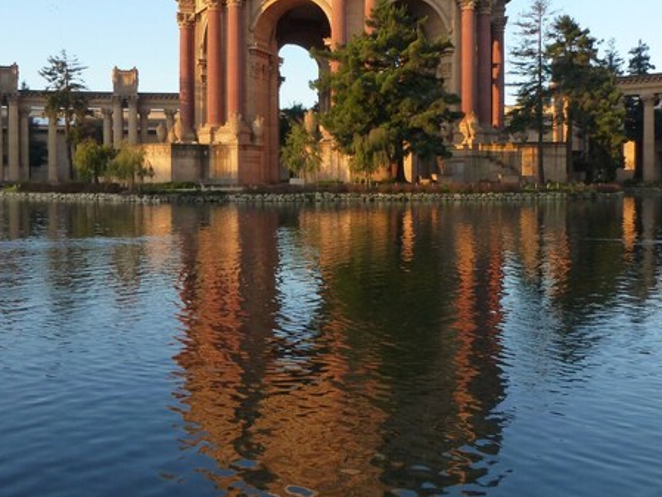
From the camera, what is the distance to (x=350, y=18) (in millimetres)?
58017

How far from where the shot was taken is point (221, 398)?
28.4 feet

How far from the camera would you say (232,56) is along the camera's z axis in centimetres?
5982

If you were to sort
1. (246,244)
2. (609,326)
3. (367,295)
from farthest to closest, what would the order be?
(246,244)
(367,295)
(609,326)

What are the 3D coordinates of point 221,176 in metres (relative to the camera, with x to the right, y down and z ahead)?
(-7.25, -4.82, 57.65)

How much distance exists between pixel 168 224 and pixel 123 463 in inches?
947

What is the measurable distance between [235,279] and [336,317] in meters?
4.30

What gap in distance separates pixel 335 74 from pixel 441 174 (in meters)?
11.2

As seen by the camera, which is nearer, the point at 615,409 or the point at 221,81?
the point at 615,409

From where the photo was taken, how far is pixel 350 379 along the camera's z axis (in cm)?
930

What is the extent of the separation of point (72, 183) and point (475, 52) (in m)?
29.0

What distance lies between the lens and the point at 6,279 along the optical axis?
17.0 metres

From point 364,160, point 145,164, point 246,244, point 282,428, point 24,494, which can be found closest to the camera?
point 24,494

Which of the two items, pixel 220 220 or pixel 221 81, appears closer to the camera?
pixel 220 220

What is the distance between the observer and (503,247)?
22.4m

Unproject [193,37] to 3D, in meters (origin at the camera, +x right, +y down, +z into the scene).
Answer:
(-11.06, -17.00, 69.29)

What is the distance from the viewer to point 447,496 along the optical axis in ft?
20.6

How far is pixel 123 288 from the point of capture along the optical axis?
15.5 meters

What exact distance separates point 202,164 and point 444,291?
43960 millimetres

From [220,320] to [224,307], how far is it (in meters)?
1.03

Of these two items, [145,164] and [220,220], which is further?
[145,164]

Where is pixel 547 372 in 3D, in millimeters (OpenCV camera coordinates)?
(2388, 1358, 9644)

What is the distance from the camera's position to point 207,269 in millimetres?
17982
